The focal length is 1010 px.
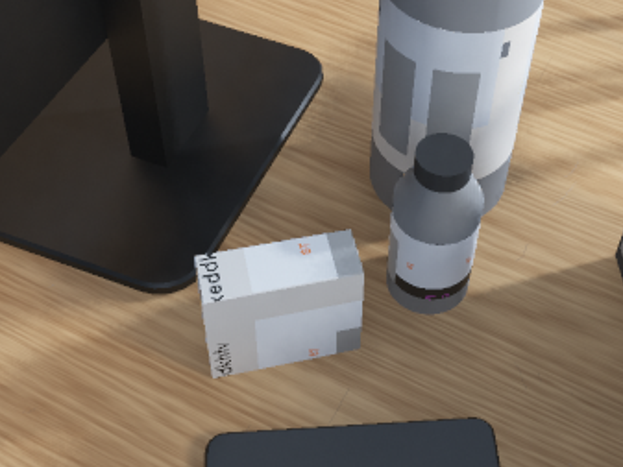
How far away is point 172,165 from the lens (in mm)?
635

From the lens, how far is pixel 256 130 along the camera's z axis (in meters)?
0.65

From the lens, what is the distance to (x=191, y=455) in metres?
0.53

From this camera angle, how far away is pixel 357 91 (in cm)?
69.1

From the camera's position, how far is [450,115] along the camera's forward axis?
541mm

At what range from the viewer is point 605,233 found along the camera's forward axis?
612 mm

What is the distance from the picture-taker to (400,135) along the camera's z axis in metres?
0.57
